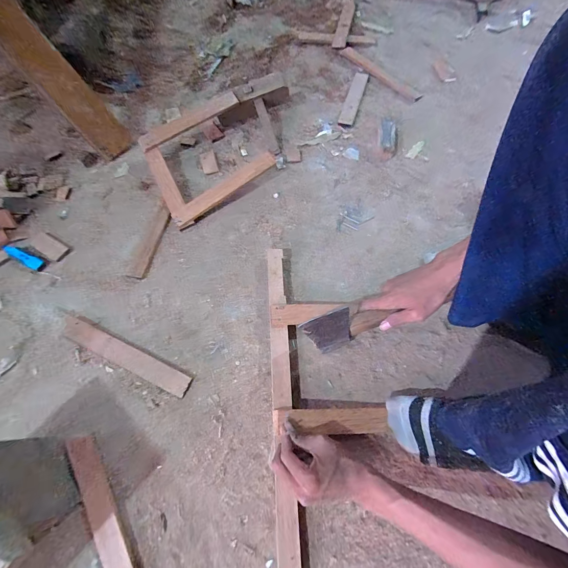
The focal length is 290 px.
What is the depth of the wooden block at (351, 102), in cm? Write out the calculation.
Opposite edges: (362, 72), (344, 126)
Real size parallel to the image plane ~ 15.4 cm
Apparent size = sqrt((362 - 344)**2 + (126 - 72)**2) = 57 px
Distance = focal length * real size / apparent size = 290 * 15.4 / 57 = 78.4 cm
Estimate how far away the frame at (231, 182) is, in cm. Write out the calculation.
Opposite edges: (146, 161), (287, 88)
Real size parallel to the image plane ~ 36.1 cm
Apparent size = sqrt((287 - 146)**2 + (161 - 88)**2) = 159 px
Distance = focal length * real size / apparent size = 290 * 36.1 / 159 = 65.8 cm
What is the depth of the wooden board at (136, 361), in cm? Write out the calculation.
Opposite edges: (64, 322), (187, 390)
Real size parallel to the image plane ~ 24.5 cm
Apparent size = sqrt((187 - 64)**2 + (390 - 322)**2) = 141 px
Distance = focal length * real size / apparent size = 290 * 24.5 / 141 = 50.4 cm
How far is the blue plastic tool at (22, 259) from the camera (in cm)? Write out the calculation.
Opposite edges: (4, 247), (45, 268)
Real size parallel to the image plane ~ 9.1 cm
Apparent size = sqrt((45 - 4)**2 + (268 - 247)**2) = 46 px
Distance = focal length * real size / apparent size = 290 * 9.1 / 46 = 57.4 cm
